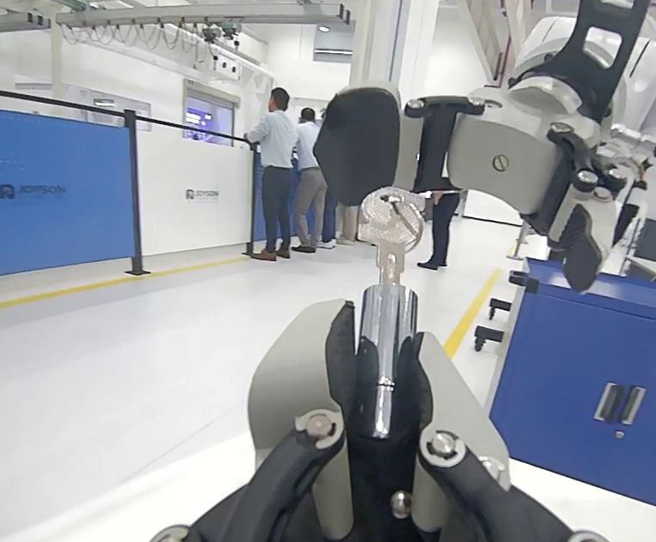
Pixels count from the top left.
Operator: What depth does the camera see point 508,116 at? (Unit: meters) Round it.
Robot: 0.21
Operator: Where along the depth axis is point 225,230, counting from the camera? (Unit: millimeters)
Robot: 4179
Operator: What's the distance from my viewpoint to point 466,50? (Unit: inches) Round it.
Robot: 270
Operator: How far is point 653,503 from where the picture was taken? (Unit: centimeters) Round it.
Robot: 94
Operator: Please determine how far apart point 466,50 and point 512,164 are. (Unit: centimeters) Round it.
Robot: 779
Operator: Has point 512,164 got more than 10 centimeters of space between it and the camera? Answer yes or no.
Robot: yes
